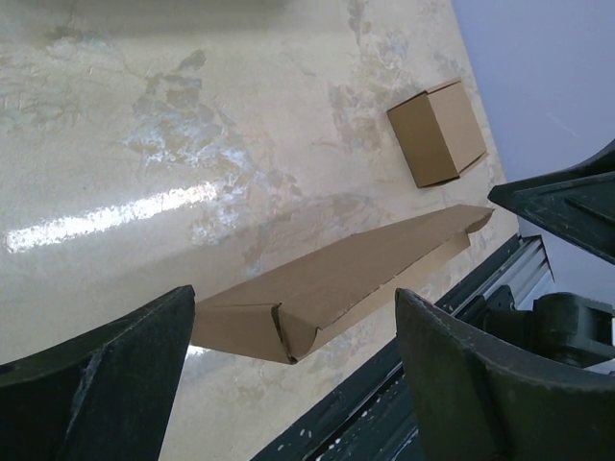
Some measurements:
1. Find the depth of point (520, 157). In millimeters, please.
Approx. 705 mm
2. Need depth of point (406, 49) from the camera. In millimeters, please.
Approx. 539 mm
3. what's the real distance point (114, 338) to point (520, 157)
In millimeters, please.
Approx. 774 mm
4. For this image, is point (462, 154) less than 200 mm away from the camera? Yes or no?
No
